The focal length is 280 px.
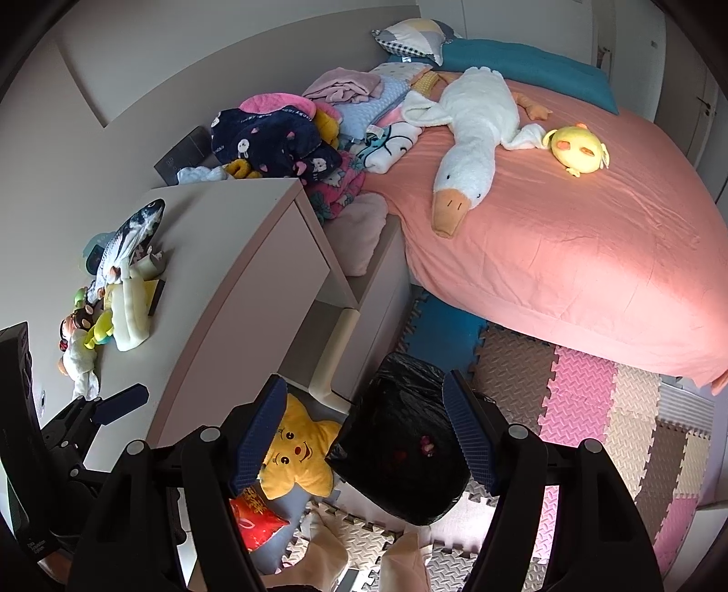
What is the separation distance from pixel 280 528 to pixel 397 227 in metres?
1.037

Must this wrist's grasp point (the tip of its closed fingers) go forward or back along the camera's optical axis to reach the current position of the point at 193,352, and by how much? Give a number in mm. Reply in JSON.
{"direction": "forward", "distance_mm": 105}

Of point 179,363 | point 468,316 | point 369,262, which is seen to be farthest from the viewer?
point 468,316

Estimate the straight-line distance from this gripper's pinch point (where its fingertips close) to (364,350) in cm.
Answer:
56.0

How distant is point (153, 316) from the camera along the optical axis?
10.10 inches

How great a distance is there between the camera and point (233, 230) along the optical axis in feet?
0.945

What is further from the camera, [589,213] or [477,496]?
[477,496]

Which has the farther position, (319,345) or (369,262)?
(369,262)

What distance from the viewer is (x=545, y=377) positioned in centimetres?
78.2

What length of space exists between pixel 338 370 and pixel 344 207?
37.5cm

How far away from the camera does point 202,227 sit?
310mm

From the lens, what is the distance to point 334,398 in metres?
0.579

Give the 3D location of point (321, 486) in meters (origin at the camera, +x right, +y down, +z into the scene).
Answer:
(-0.140, 0.574, 0.751)

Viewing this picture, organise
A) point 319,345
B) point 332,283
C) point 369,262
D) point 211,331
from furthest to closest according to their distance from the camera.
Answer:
point 369,262, point 319,345, point 332,283, point 211,331

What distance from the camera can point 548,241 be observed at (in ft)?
1.780

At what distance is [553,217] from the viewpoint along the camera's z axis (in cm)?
54.5

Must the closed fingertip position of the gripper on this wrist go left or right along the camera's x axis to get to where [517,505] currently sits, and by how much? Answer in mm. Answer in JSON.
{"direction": "right", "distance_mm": 35}

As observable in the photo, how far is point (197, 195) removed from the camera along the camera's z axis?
36.5 centimetres

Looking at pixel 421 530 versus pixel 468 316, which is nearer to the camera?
pixel 421 530

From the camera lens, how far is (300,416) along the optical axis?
832mm

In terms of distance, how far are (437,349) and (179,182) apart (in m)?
0.946

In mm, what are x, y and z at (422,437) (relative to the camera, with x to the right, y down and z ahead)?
(169, 383, 744)

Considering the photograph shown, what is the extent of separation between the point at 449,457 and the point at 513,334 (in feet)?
1.574

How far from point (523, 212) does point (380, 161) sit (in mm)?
387

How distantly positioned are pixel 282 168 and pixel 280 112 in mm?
147

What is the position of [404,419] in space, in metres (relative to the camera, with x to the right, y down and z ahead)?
(0.117, 0.336, 0.779)

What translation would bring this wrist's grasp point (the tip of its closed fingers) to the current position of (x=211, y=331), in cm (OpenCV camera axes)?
(-15.6, -1.1, 12.3)
